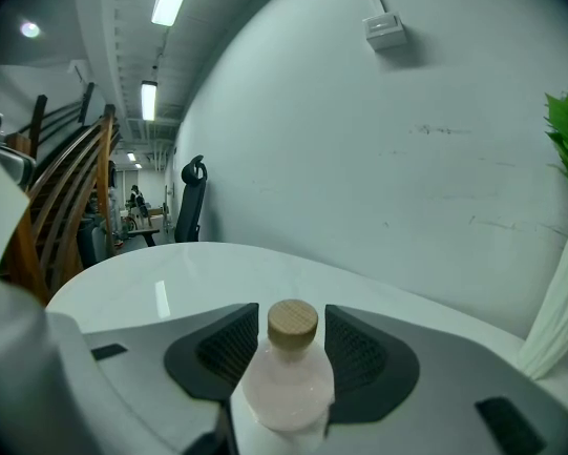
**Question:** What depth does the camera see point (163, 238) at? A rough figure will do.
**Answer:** 3.33 m

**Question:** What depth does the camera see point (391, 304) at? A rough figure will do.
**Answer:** 0.23 m

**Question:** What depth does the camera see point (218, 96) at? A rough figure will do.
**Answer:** 0.94 m

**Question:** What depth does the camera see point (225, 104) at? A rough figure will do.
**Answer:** 0.84 m

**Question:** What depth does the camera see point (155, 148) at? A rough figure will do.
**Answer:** 3.63 m

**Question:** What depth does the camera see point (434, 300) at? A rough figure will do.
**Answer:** 0.22 m

